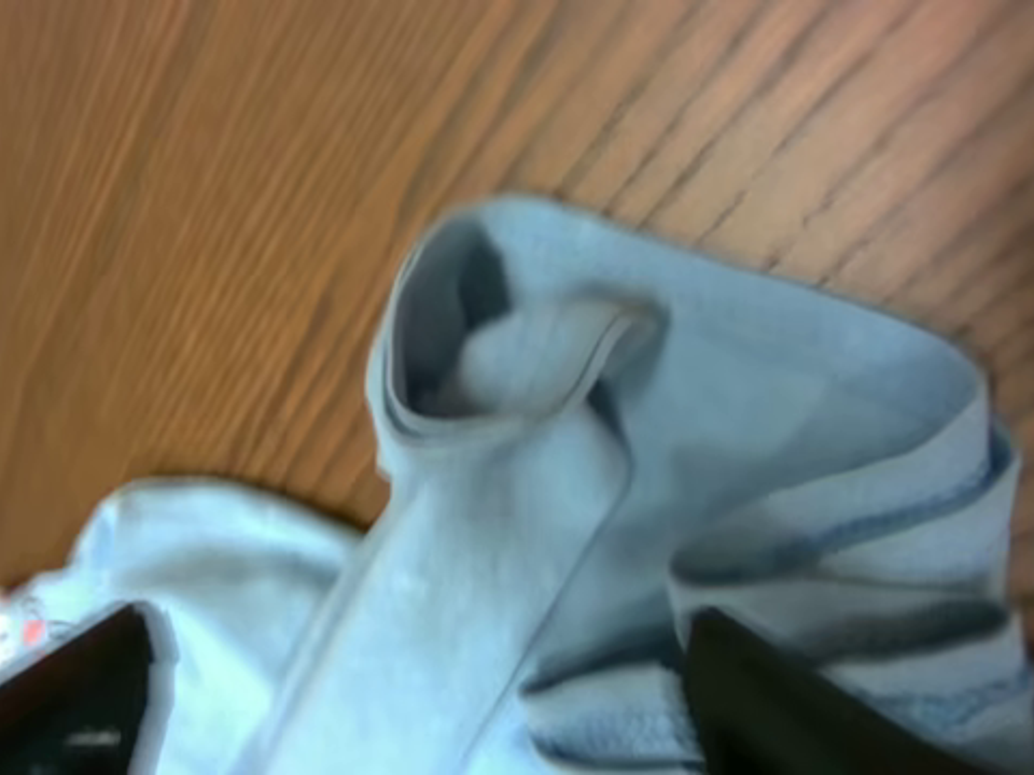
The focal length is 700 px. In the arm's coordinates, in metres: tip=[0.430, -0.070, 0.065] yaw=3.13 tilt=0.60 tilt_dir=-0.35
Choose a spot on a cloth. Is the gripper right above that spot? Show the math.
Cloth: pixel (679, 438)
Spot straight below the gripper: (567, 507)
Gap right in the picture ≈ 0.017 m
Gap up in the picture ≈ 0.013 m
Picture right, in the arm's axes = (cos(yaw), sin(yaw)) = (cos(3.13), sin(3.13)) = (-1.000, 0.012)
Picture up, in the arm's axes = (-sin(yaw), cos(yaw)) = (-0.012, -1.000)
Move = gap right × picture right + gap up × picture up = 0.017 × (-1.000, 0.012) + 0.013 × (-0.012, -1.000) = (-0.017, -0.013) m
Goal = tip + move = (0.430, -0.070) + (-0.017, -0.013) = (0.413, -0.083) m
Length of the move = √((-0.017)² + (-0.013)²) = 0.021 m
Lined up (within 0.02 m)? 0.021 ≥ 0.02, so no
